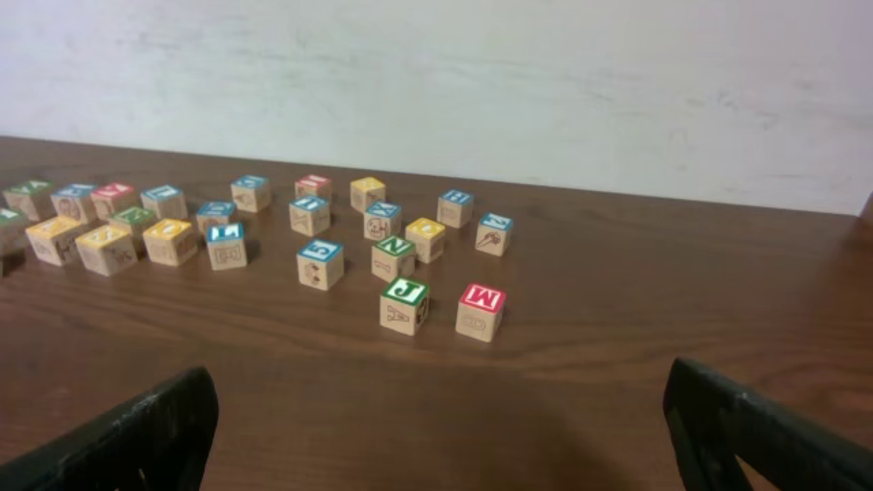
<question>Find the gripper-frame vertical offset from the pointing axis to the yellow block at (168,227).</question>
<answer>down by 81mm</answer>
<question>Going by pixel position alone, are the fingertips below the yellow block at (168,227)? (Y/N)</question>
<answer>Y</answer>
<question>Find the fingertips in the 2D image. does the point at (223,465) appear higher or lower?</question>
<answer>lower</answer>
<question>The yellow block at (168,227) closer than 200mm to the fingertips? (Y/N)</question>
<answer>N</answer>
